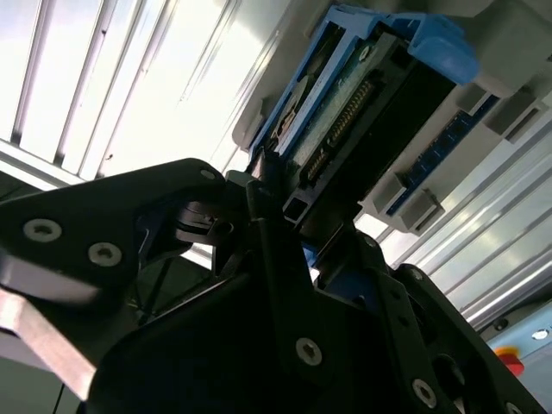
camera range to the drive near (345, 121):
11.4 cm.
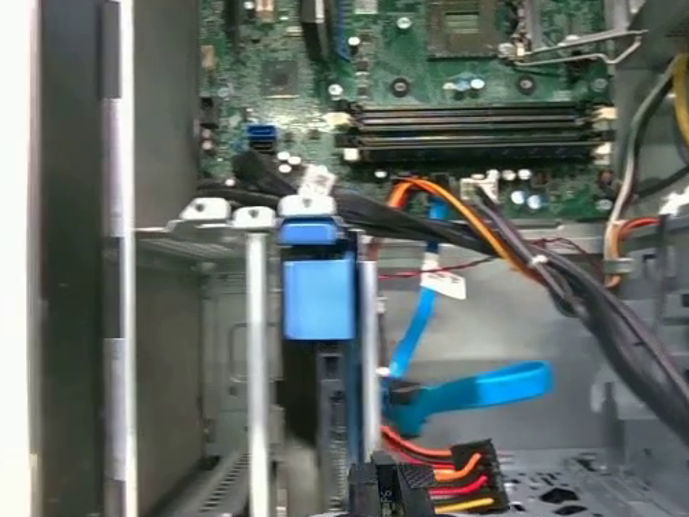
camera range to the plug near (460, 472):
18.1 cm.
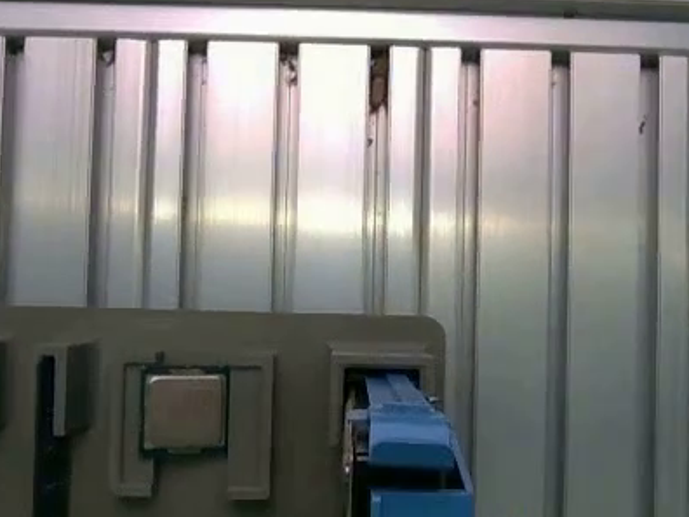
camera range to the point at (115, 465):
27.7 cm.
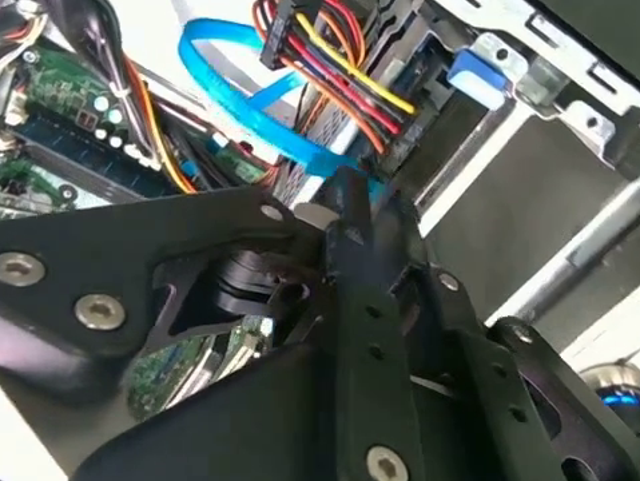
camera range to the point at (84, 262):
7.6 cm.
